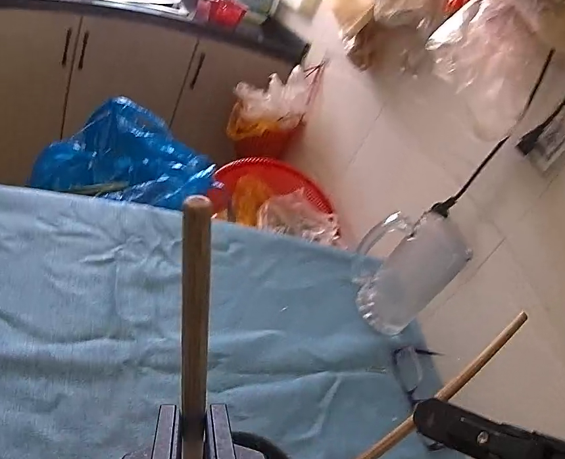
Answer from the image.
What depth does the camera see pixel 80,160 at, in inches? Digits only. 26.7
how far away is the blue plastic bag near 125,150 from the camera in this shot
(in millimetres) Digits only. 735
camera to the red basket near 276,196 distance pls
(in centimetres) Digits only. 93.2
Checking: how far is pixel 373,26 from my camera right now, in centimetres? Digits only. 85.9
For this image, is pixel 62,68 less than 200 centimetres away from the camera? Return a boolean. True
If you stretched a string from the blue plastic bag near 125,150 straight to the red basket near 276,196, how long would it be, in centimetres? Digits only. 35.5
